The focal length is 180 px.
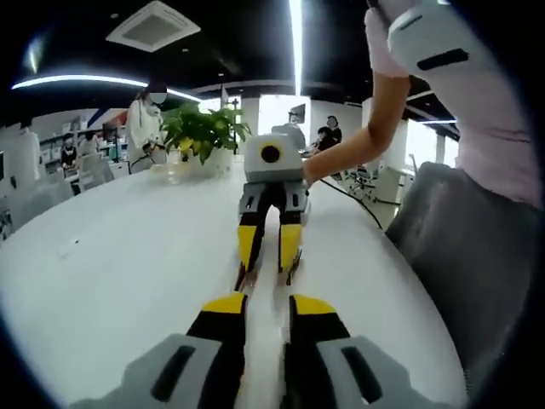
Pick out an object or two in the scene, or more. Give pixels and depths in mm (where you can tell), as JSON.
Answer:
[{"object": "person", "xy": [145, 119], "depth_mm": 1011}, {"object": "grey chair", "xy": [460, 256]}, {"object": "white table", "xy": [128, 247], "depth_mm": 219}, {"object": "potted plant", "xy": [202, 123], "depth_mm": 567}]

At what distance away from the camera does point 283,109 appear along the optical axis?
4.48 metres

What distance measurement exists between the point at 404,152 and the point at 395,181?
56.23 inches

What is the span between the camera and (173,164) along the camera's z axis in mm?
601

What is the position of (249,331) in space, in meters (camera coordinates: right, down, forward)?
(-0.019, 0.103, 0.128)

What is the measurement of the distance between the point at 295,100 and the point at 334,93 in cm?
112.5

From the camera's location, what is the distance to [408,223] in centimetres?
25.4

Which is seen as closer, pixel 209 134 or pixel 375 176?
pixel 209 134

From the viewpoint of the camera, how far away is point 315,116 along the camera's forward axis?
4.50 m

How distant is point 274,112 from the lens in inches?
178.78

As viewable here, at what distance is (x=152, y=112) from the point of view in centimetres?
105.6

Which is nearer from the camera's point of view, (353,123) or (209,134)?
(209,134)

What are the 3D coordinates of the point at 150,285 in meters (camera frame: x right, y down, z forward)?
(-0.141, 0.086, 0.161)

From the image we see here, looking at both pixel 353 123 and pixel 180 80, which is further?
pixel 353 123

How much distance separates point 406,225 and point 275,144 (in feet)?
0.88

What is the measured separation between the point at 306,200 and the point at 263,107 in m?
5.23

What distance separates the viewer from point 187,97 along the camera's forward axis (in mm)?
3977

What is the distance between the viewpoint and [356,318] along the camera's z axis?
13.8 centimetres
